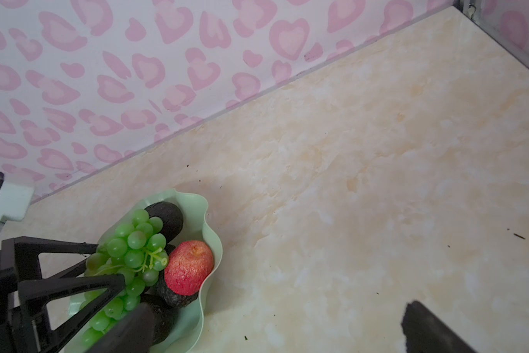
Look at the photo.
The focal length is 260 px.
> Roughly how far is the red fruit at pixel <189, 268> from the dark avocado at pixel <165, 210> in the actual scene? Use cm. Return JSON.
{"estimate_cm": 8.3}
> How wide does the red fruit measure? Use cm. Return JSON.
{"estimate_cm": 4.7}
